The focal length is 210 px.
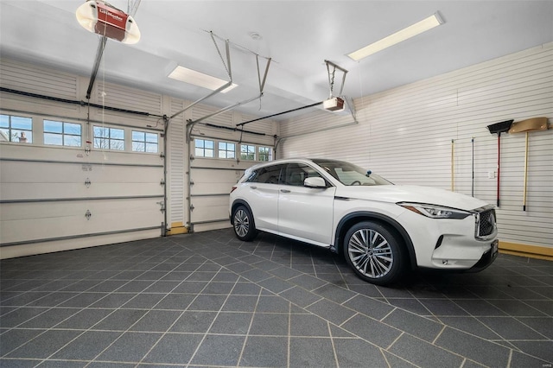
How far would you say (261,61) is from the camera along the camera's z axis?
4137mm

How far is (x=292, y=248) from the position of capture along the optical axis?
418 cm

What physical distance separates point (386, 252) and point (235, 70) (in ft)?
12.2

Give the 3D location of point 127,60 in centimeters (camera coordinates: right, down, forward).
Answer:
(-282, -233, 406)

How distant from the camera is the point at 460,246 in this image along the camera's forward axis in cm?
218

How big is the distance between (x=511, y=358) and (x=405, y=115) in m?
4.87

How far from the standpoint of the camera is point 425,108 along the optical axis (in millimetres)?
4871

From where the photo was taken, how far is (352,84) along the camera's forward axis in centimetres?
517

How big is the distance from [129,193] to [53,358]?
13.4 feet

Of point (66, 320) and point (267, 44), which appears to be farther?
point (267, 44)

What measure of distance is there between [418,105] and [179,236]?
21.6ft

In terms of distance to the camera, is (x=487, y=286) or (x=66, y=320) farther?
(x=487, y=286)

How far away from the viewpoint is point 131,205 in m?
5.04

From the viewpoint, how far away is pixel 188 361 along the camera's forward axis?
1496 mm

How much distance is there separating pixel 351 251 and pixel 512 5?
3930mm

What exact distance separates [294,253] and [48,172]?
4970mm

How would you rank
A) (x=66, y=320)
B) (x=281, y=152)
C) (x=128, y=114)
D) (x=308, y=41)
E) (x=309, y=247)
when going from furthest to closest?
1. (x=281, y=152)
2. (x=128, y=114)
3. (x=309, y=247)
4. (x=308, y=41)
5. (x=66, y=320)

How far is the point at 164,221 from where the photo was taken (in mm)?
5477

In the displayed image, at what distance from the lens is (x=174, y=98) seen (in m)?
5.78

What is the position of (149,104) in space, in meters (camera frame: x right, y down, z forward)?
(-3.20, -2.01, 5.38)

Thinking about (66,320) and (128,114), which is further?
(128,114)

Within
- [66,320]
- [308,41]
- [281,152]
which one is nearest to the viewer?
[66,320]

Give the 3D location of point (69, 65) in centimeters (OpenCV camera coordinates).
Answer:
(-399, -229, 412)
